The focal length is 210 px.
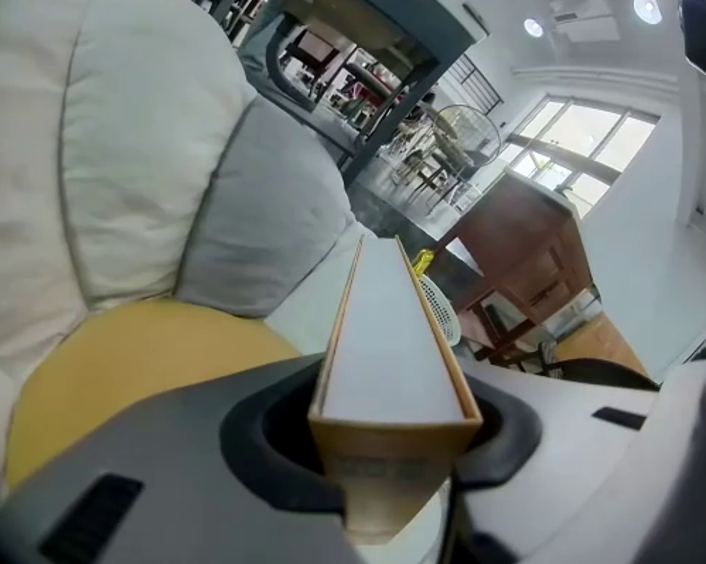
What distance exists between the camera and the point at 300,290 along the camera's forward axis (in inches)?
13.67

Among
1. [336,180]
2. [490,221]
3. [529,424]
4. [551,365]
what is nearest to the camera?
[529,424]

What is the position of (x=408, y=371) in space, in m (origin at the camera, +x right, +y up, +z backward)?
(0.017, -0.029, -0.065)

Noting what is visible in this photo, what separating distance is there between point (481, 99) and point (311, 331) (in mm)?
6861

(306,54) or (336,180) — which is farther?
(306,54)

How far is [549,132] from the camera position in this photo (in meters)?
2.914

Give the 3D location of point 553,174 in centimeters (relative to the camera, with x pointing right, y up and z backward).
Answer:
(404.1, 204.7, -286.5)

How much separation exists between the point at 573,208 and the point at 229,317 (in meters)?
0.903

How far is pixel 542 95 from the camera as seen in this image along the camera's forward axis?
2.837 meters

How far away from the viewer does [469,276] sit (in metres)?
1.098

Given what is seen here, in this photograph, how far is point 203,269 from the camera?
0.249m

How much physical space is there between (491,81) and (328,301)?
6.938 metres

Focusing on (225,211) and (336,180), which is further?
(336,180)

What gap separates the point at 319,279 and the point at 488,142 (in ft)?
20.999

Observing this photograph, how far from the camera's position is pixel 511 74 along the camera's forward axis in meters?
3.069

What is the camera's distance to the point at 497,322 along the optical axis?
1.193 m

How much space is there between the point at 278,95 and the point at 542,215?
2.928 ft

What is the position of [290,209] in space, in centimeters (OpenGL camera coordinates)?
(-8.6, 9.5, -27.5)

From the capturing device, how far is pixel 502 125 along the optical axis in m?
3.830

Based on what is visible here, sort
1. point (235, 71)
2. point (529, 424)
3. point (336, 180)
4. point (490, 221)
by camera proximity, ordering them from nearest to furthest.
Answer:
point (529, 424) < point (235, 71) < point (336, 180) < point (490, 221)

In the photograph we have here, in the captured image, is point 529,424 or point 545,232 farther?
point 545,232

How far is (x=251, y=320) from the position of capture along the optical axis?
1.012ft

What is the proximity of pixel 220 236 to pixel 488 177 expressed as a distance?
5889 millimetres
